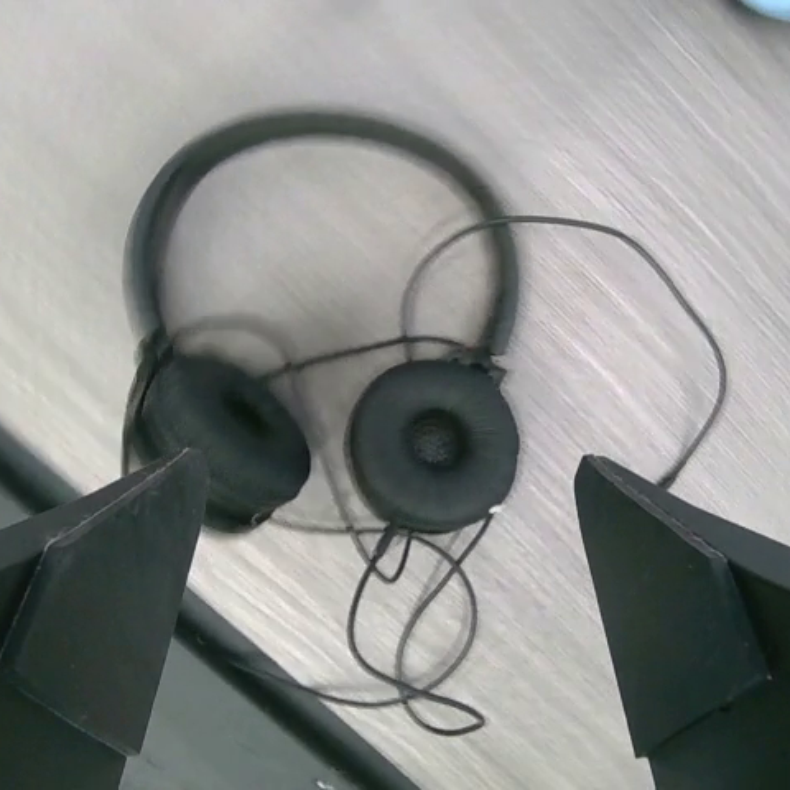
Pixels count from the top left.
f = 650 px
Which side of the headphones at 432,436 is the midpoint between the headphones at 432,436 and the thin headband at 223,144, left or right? Left
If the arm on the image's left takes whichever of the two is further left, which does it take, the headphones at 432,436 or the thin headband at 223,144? The thin headband
